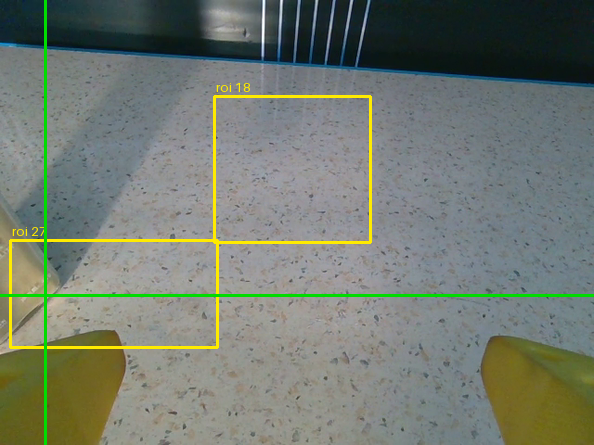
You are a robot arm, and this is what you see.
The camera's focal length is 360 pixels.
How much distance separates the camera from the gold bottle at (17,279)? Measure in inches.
6.3
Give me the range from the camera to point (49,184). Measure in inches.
9.4
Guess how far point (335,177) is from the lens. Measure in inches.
10.6
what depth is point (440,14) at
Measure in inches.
15.6
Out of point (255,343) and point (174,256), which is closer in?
point (255,343)
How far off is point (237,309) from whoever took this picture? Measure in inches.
7.5
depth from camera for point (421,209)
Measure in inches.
10.0
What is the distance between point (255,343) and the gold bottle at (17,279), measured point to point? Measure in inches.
4.4
